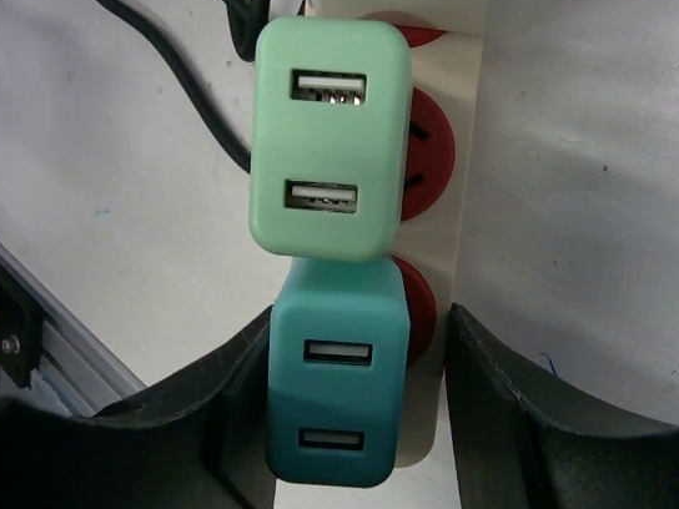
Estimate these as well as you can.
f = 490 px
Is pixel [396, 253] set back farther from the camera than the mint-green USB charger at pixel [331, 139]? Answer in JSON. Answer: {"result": true}
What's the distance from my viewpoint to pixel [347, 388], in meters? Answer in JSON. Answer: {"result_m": 0.092}
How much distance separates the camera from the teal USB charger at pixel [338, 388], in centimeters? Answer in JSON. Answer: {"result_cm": 9.2}
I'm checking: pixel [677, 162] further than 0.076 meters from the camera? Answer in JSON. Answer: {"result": true}
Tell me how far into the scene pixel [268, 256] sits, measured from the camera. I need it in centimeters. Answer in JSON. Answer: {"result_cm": 21.3}
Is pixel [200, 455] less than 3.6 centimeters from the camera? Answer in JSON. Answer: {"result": false}
